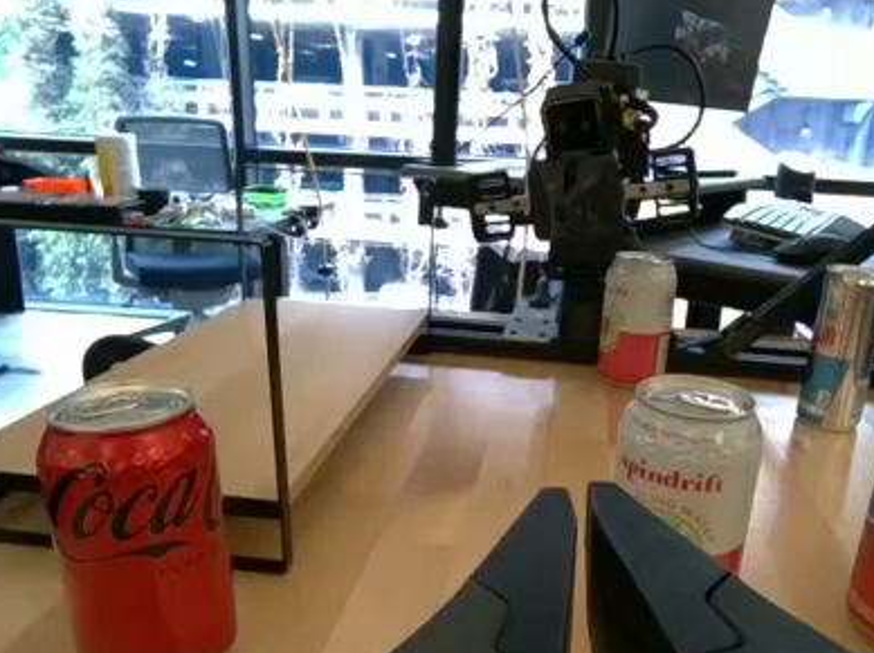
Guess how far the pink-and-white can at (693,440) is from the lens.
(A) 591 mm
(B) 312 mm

(B) 312 mm

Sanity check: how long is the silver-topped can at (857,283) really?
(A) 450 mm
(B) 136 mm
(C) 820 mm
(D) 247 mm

(B) 136 mm

